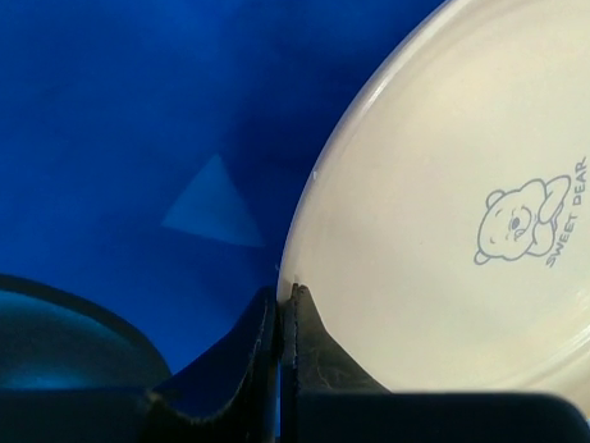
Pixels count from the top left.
the surface at (191, 254) vs the surface at (516, 339) farther:
the surface at (516, 339)
range to the surface at (416, 118):
158 millimetres
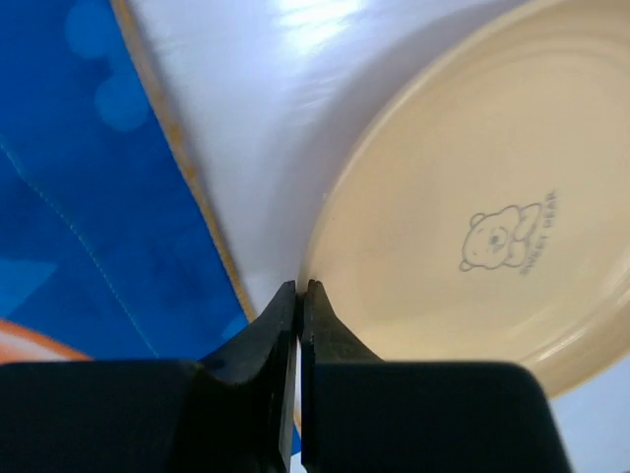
the surface at (543, 89) vs the surface at (97, 399) farther:
the surface at (543, 89)
range to the surface at (537, 192):
162 millimetres
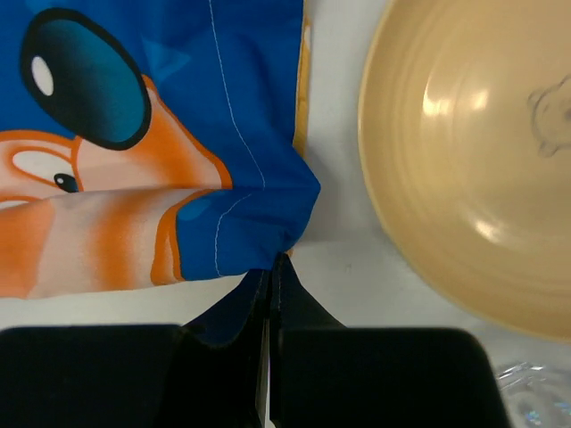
the surface at (388, 242) vs the surface at (4, 179) farther:
the surface at (4, 179)
range to the surface at (172, 260):
189 millimetres
